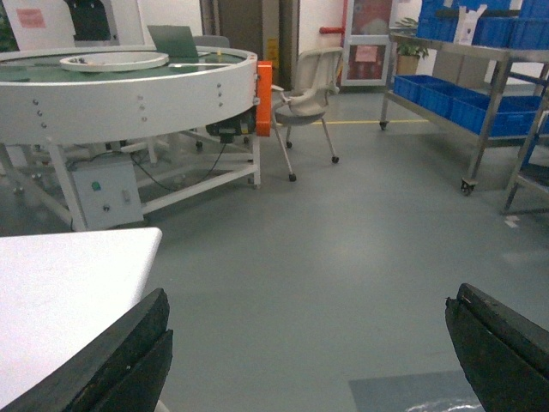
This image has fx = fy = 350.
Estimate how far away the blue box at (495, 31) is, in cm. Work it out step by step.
True size ~ 25.6 cm
Opposite edges: (475, 29), (511, 33)
Apparent size = sqrt((511 - 475)**2 + (33 - 29)**2) = 36 px
Depth = focal length * true size / apparent size = 350 * 25.6 / 36 = 248.9 cm
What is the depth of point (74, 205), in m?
1.555
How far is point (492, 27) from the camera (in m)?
2.350
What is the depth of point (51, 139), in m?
1.408
